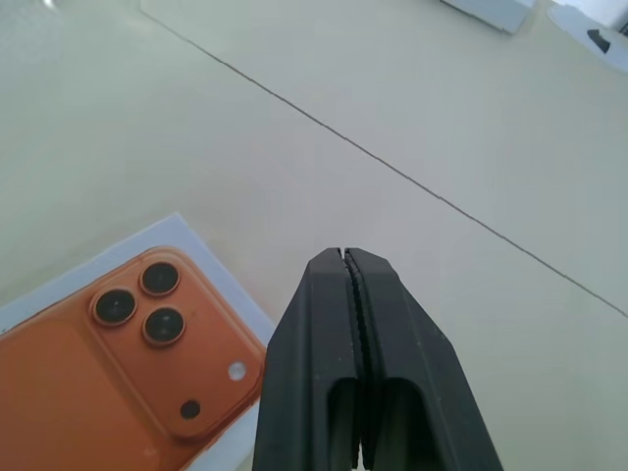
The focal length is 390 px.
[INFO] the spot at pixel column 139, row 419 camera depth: 13 centimetres
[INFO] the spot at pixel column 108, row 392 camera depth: 14 centimetres
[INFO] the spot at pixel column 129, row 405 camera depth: 14 centimetres
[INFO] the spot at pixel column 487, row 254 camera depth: 24 centimetres
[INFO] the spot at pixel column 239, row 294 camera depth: 19 centimetres
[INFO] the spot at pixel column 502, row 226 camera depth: 25 centimetres
